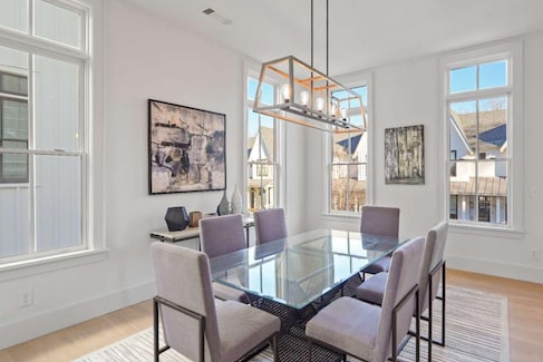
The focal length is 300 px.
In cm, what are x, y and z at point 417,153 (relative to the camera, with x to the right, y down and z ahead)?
(219, -42, 425)

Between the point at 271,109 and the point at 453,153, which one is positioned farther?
the point at 453,153

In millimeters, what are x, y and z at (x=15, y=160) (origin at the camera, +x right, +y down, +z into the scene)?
(-2059, -173, 2721)

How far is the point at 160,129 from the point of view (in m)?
3.48

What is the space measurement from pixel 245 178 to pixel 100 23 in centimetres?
242

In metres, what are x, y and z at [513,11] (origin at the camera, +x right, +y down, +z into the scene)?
(2.58, -1.81, 2.87)

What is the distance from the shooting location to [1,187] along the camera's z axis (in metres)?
2.67

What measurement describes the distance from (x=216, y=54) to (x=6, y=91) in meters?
2.20

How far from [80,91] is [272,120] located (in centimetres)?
273

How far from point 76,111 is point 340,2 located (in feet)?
9.01

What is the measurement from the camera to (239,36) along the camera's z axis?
3.78 m

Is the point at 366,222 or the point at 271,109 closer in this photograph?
the point at 271,109

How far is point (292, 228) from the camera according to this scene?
5.42 m

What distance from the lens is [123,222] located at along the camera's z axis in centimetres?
328

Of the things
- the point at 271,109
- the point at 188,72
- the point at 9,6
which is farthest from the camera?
the point at 188,72

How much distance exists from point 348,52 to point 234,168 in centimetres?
231

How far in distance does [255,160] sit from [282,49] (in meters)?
1.69

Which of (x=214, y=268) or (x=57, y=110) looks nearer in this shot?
(x=214, y=268)

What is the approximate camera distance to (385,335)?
1.50 metres

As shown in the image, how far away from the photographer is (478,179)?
3.84 metres

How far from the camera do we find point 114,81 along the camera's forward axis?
3.15 meters

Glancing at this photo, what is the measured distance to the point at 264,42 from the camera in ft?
12.9

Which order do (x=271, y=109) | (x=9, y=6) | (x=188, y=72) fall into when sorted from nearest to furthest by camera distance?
(x=271, y=109), (x=9, y=6), (x=188, y=72)
